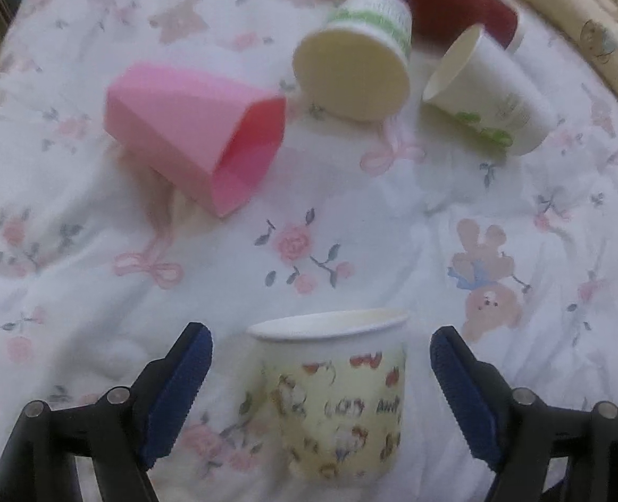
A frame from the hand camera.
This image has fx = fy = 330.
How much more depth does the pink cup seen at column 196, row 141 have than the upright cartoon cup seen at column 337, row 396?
2.2 cm
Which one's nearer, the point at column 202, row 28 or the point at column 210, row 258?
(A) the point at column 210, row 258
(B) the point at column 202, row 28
(A) the point at column 210, row 258
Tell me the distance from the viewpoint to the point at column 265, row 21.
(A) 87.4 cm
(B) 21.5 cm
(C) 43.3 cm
(B) 21.5 cm
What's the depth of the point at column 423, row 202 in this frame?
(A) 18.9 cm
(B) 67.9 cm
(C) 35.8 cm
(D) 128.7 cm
(A) 18.9 cm
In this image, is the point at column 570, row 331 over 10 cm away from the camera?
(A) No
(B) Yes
(B) Yes
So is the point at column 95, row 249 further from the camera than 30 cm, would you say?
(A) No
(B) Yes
(A) No
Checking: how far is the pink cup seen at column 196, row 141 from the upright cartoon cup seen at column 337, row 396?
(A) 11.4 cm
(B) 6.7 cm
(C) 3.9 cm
(A) 11.4 cm
